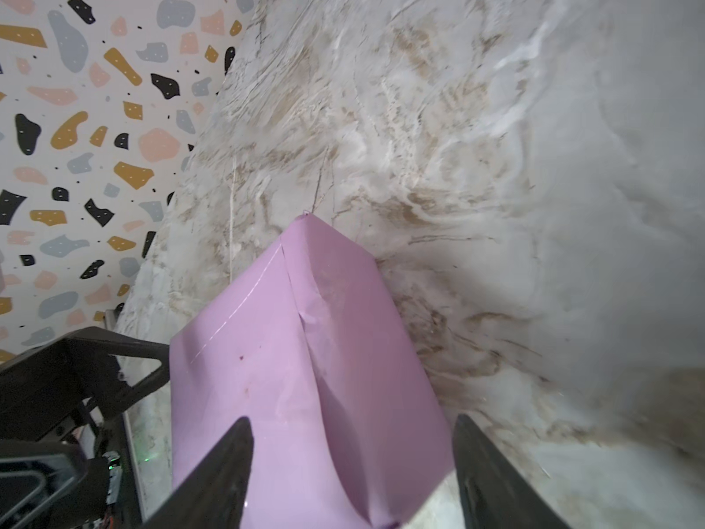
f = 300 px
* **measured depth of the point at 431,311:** 18.4 centimeters
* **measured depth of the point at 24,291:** 49.1 centimeters
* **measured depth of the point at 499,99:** 18.8 centimeters
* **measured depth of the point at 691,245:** 12.3 centimeters
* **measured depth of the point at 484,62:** 20.0 centimeters
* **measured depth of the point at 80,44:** 41.8 centimeters
